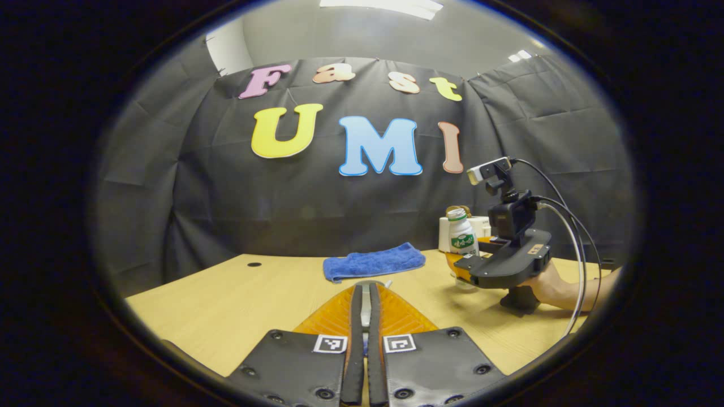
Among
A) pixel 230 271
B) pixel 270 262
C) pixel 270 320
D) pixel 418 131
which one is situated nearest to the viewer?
pixel 270 320

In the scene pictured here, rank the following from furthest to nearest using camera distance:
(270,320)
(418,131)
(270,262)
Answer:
(418,131) > (270,262) > (270,320)

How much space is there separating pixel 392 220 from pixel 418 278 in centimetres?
33.1

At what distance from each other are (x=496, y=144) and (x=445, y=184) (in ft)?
1.692

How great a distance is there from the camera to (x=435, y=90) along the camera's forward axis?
0.794 m

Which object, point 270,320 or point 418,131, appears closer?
point 270,320

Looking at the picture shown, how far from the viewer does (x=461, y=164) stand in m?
0.796

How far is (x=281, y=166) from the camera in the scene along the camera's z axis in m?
0.700

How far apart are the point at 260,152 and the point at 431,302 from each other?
867 mm

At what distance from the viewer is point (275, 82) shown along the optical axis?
2.355 feet

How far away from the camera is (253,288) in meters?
0.390

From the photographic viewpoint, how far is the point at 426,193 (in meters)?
0.764

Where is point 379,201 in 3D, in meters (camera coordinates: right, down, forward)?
(0.076, -0.017, 0.744)

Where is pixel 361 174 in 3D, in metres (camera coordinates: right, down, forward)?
(0.000, -0.146, 0.737)

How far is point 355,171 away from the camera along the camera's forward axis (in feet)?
2.413

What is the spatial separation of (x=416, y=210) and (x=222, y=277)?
821 mm

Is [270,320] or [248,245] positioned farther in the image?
[248,245]

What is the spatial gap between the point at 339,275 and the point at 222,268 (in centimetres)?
47.2

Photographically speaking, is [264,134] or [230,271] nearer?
[230,271]

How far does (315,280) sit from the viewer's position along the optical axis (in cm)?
48.6

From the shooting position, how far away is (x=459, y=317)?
9.20 inches

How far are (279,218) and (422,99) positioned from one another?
997 millimetres

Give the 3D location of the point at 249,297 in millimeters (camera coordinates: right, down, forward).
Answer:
(-287, 266, 333)
